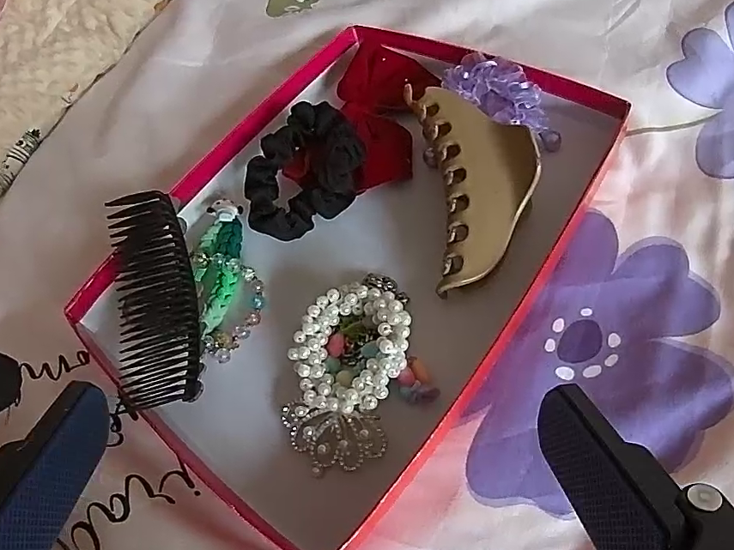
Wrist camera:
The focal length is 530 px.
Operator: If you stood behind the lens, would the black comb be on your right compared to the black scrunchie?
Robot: no
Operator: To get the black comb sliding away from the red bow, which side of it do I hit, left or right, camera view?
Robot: right
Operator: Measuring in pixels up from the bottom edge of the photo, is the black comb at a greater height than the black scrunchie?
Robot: no
